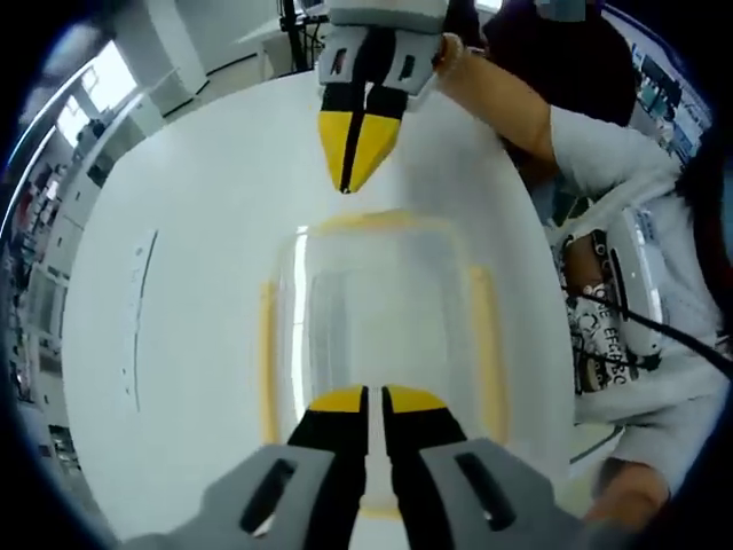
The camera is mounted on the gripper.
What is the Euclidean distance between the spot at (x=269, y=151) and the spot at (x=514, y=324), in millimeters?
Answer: I'd say 393 mm.
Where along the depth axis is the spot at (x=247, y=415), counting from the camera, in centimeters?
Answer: I'd say 18.8 cm.
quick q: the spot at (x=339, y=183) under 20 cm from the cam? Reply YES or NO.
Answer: YES
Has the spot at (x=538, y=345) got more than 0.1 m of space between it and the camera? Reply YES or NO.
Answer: YES
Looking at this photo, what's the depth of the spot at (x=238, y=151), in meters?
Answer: It's about 0.321 m away.
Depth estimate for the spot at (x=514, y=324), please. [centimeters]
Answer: The camera is 20.7 cm from the spot at (x=514, y=324).
